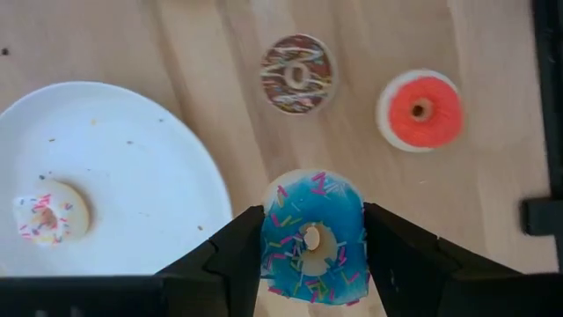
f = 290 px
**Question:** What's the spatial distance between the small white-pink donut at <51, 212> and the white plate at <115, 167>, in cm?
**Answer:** My estimate is 5.5cm.

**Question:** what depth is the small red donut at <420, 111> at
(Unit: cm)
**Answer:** Close to 17.6cm.

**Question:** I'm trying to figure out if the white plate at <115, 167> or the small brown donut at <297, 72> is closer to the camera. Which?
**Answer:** The small brown donut is nearer.

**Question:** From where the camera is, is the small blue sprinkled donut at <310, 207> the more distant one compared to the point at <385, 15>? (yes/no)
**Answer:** no

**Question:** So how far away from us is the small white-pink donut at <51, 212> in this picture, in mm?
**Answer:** It's about 208mm away.

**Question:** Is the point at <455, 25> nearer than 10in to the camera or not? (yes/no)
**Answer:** yes

